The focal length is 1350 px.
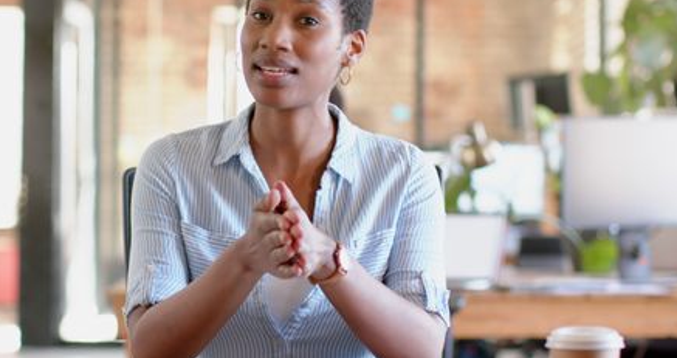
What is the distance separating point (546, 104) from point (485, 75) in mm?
2005

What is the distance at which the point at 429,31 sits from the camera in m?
8.39

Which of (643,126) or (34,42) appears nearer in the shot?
(643,126)

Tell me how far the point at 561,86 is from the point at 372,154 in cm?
447

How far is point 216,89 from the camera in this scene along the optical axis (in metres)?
8.40

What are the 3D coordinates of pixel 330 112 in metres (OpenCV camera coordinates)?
(-0.01, -0.11, 2.20)

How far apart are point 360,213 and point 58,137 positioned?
5.84 m

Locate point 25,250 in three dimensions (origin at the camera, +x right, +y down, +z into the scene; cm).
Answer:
(-178, 41, 765)

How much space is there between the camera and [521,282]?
4.00m

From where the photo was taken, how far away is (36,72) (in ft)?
24.8

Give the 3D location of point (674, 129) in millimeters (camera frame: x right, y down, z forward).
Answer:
(1025, -152, 4162)

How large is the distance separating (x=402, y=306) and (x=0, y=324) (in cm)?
815

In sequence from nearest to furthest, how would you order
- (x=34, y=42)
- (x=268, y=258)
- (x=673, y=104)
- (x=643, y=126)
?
1. (x=268, y=258)
2. (x=643, y=126)
3. (x=673, y=104)
4. (x=34, y=42)

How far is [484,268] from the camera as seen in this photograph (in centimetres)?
378

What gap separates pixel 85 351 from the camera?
7.56 metres

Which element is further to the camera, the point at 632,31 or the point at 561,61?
the point at 561,61

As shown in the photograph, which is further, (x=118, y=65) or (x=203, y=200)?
(x=118, y=65)

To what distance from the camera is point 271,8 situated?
1991mm

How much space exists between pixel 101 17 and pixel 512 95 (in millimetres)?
2590

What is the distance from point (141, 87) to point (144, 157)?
20.6ft

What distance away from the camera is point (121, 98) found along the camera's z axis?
8.29m

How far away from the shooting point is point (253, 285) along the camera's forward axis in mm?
1867

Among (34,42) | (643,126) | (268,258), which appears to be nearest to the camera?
(268,258)
